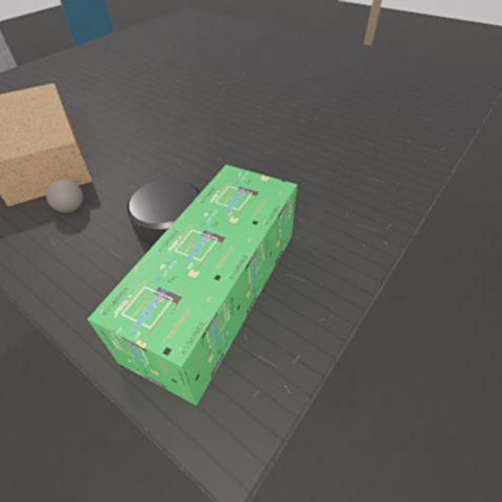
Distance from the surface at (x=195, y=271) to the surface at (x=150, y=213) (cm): 13.6
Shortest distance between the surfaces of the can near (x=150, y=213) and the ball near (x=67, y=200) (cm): 7.0
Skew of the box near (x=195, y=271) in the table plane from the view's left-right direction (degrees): 64
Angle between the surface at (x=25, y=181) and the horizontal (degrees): 90
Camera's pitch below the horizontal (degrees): 48
